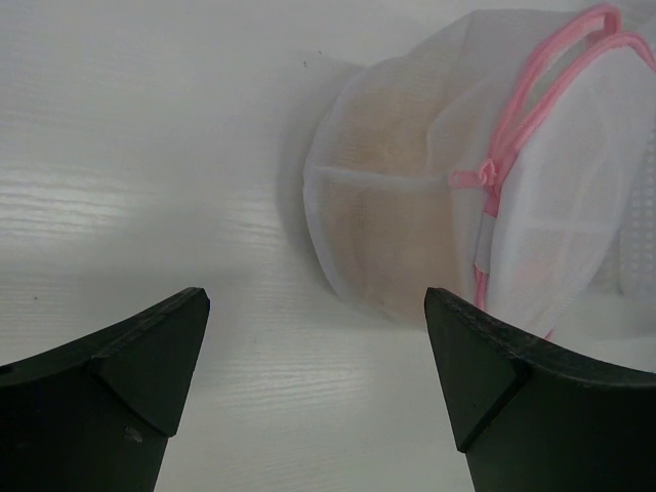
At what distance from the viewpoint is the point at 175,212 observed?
230mm

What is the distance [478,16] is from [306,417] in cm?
33.2

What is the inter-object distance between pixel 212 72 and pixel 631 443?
0.820ft

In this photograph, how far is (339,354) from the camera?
0.916 ft

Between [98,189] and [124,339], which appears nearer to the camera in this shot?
[124,339]

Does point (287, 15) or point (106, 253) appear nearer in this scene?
point (106, 253)

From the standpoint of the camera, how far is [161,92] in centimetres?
22.4

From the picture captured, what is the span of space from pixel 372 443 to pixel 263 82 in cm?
26.1

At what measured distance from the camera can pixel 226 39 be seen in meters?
0.237

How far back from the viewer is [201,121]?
23.3 centimetres

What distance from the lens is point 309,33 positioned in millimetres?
259

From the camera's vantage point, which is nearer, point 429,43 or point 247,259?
point 247,259

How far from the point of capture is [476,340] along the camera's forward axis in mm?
99

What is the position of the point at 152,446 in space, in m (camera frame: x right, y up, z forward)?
(-0.048, -0.052, 0.106)

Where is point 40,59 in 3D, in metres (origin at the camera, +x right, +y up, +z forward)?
(-0.146, 0.096, 0.199)

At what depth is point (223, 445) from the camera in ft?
0.811

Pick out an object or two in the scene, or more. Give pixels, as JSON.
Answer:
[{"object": "bra", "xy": [396, 205]}]

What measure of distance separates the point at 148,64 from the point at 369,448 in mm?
290
